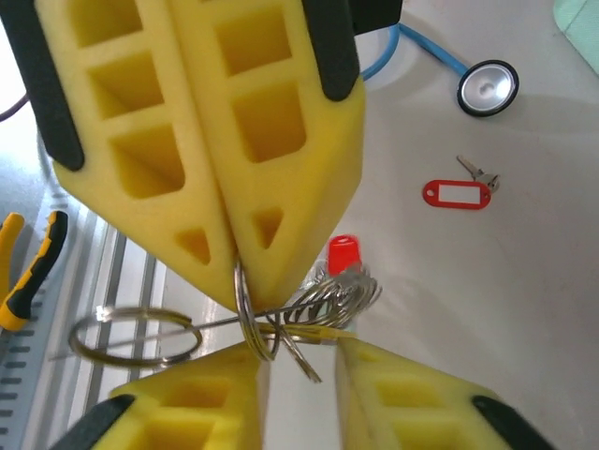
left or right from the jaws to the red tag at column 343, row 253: right
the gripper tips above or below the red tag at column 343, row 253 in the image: below
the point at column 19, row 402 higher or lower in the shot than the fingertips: lower
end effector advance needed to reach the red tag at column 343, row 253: 6 inches
